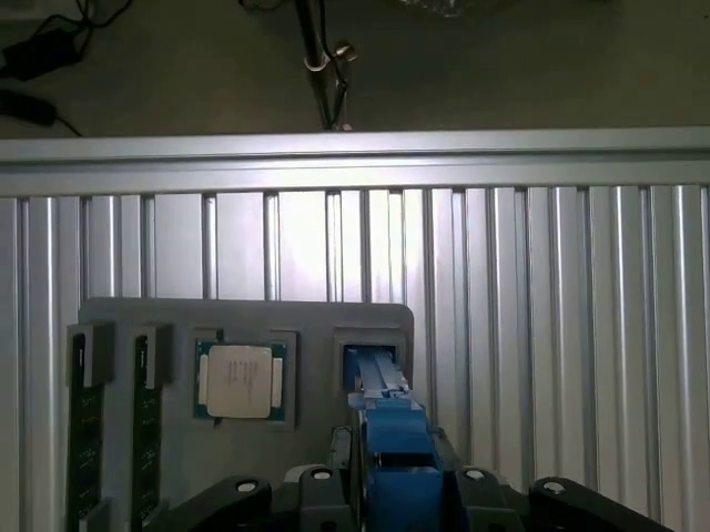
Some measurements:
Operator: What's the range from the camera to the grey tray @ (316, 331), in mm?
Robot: 266 mm
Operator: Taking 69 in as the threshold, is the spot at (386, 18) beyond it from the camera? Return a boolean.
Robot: false
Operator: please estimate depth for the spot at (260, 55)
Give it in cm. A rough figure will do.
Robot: 111 cm
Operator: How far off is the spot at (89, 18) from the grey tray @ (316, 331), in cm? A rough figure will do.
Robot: 126 cm
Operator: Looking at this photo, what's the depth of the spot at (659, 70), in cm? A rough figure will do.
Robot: 111 cm
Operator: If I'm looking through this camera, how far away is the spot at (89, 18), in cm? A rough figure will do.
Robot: 110 cm
